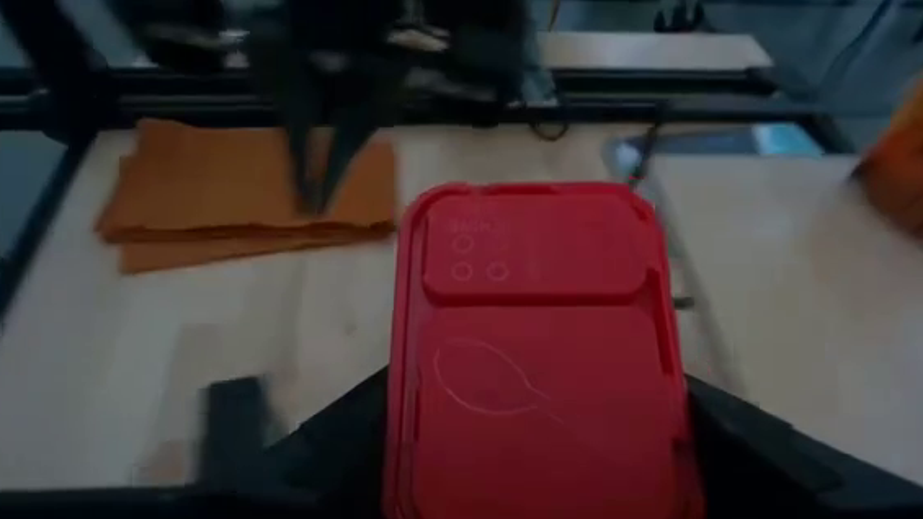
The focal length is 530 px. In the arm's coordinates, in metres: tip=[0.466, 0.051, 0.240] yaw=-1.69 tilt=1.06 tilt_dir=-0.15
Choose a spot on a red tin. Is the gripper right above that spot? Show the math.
Red tin: pixel (538, 369)
Going straight down, the gripper lands at: (527, 383)
Error right in the image ~ -0.003 m
Error up in the image ~ -0.012 m (measured in the arm's xy plane; from this camera angle, the point appears above the landing spot)
Image right, in the arm's axes = (cos(yaw), sin(yaw)) = (cos(-1.69), sin(-1.69)) = (-0.119, -0.993)
Image up, in the arm's axes = (-sin(yaw), cos(yaw)) = (0.993, -0.119)
Move = error right * image right + error up * image up = -0.003 * (-0.119, -0.993) + (-0.012) * (0.993, -0.119) = (-0.012, 0.004) m
Target = tip + move = (0.466, 0.051) + (-0.012, 0.004) = (0.454, 0.055) m
Distance to move = sqrt((-0.012)**2 + 0.004**2) = 0.013 m
Lined up (within 0.02 m)? 0.013 < 0.02, so yes
